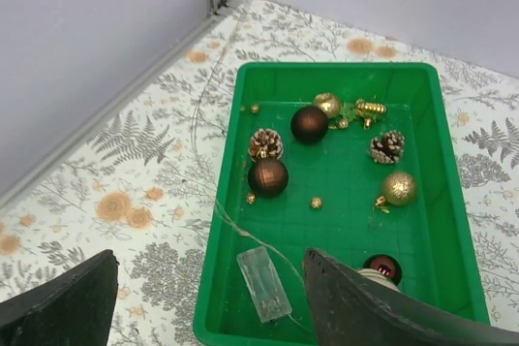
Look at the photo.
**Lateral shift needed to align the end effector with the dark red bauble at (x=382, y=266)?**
The left-right offset of the dark red bauble at (x=382, y=266) with respect to the end effector is 17.0 cm right.

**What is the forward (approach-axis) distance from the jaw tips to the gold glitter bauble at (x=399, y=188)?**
The along-axis distance from the fingertips to the gold glitter bauble at (x=399, y=188) works out to 20.5 cm.

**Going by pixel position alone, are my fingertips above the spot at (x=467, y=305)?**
Yes.

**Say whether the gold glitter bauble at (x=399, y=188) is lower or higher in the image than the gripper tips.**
In the image, the gold glitter bauble at (x=399, y=188) appears higher than the gripper tips.

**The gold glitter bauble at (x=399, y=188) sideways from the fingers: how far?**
In the left-right direction, the gold glitter bauble at (x=399, y=188) is displaced from the claw by 20.8 cm right.

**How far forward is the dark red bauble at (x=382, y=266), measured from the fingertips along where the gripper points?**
In the gripper's forward direction, the gap from the tips to the dark red bauble at (x=382, y=266) measures 11.7 cm.

